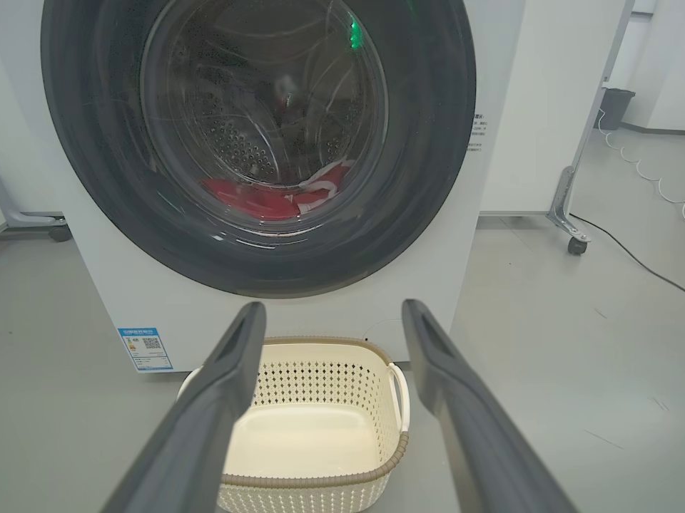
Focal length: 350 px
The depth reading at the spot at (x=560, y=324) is 77.2 centimetres.
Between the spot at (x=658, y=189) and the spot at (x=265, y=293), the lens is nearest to the spot at (x=265, y=293).
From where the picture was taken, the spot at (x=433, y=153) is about 39.7 centimetres away.
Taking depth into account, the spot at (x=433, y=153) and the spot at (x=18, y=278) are 106.1 centimetres apart.
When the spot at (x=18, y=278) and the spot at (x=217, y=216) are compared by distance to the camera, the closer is the spot at (x=217, y=216).
